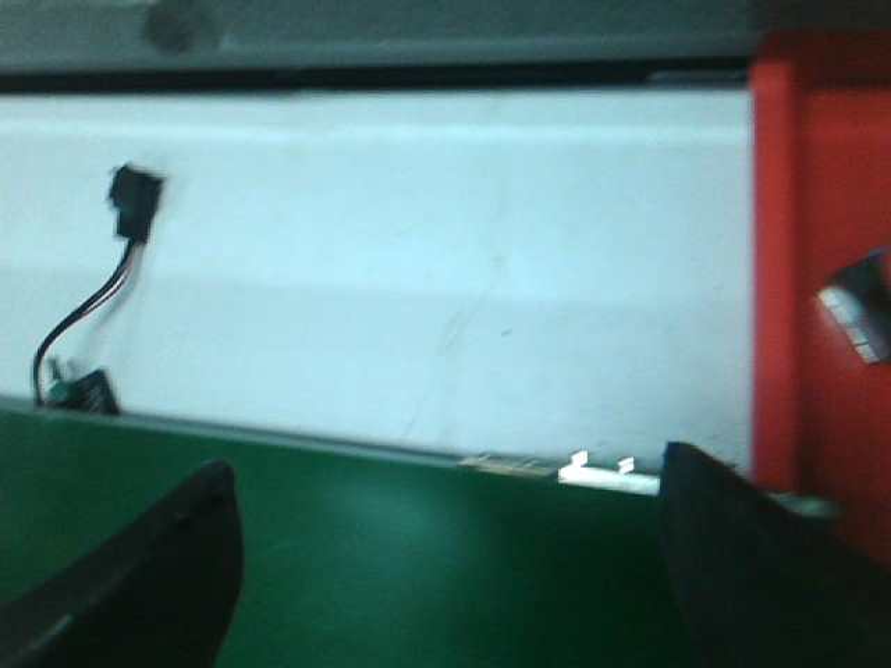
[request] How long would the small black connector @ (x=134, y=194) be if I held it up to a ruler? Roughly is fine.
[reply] Approximately 3 cm.
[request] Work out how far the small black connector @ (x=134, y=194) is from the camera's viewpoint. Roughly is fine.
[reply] Approximately 35 cm.
